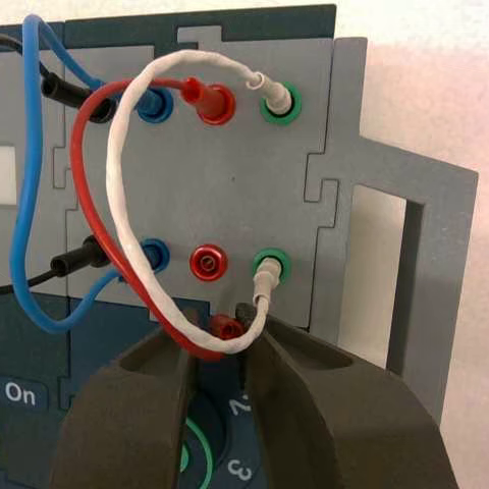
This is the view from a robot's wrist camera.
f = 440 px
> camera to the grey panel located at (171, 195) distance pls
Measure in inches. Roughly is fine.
6
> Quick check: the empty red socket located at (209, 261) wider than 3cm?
No
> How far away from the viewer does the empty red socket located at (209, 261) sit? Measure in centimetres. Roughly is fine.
16
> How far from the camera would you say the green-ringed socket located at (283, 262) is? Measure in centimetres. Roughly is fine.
15
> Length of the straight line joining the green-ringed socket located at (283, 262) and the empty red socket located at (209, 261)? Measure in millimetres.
27
